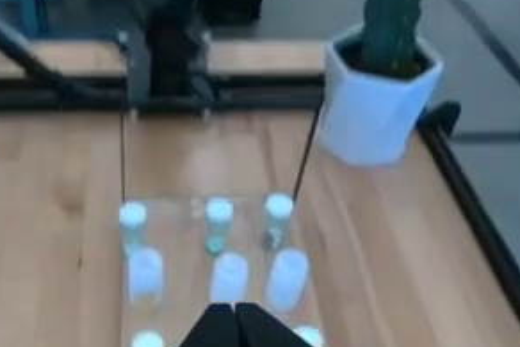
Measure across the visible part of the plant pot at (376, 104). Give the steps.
Physical size ≈ 12.4 cm
Opposite edges: (326, 88), (421, 110)
Size in the image = √((421 - 326)² + (110 - 88)²) = 98 px
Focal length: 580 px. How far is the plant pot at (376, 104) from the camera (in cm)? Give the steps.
Distance = focal length · physical size / size in the image = 580 · 12.4 / 98 = 73.4 cm
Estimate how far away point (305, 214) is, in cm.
73.2
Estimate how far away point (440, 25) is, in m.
2.901
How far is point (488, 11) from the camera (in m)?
3.033
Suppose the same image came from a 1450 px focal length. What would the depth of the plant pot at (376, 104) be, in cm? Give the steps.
Distance = focal length · physical size / size in the image = 1450 · 12.4 / 98 = 183.5 cm
